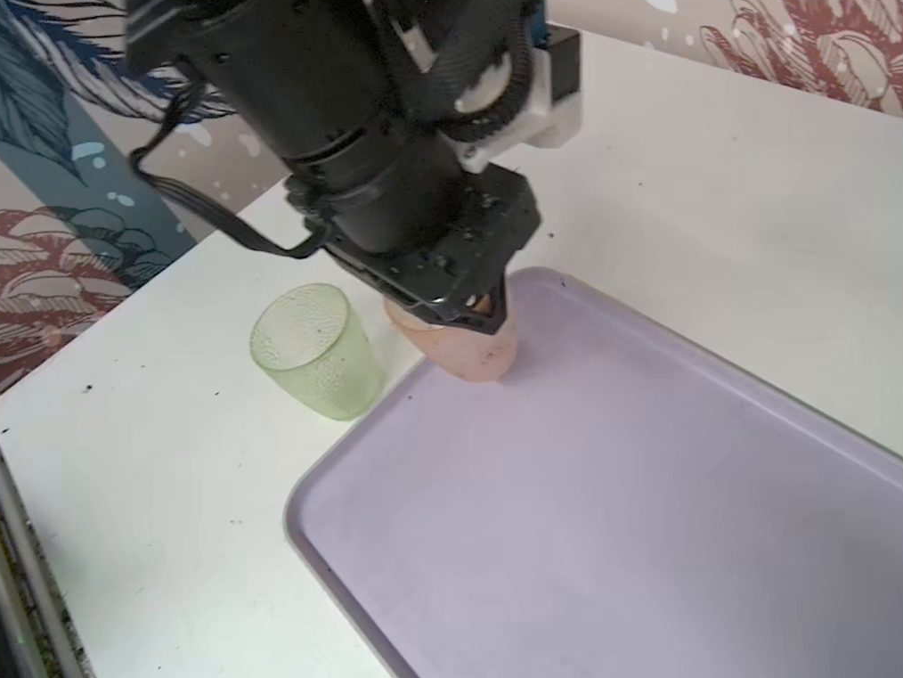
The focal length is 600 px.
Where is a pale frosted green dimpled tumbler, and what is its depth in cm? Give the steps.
Location: (332, 362)
Edge pixels: (273, 303), (376, 399)
Size in pixels = √((376 − 273)² + (399 − 303)²) = 141 px
Actual size ≈ 9.7 cm
Distance = focal length × actual size / size in pixels = 600 × 9.7 / 141 = 41.3 cm
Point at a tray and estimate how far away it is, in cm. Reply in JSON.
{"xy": [617, 551], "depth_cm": 35.6}
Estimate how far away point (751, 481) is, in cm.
36.2
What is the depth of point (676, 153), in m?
0.543
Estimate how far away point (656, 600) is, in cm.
33.8
